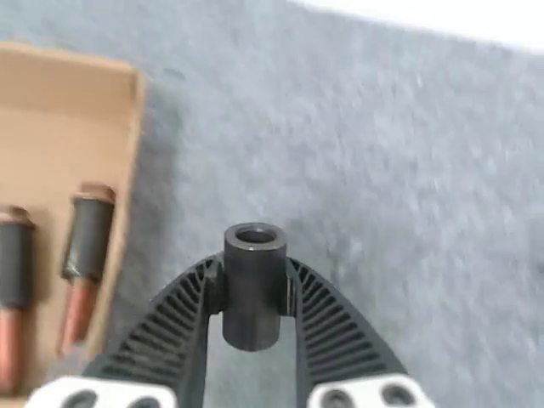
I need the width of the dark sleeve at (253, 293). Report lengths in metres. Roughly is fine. 0.02 m
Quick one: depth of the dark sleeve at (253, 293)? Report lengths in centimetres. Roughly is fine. 11 cm
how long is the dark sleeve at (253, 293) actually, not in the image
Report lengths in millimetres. 39 mm
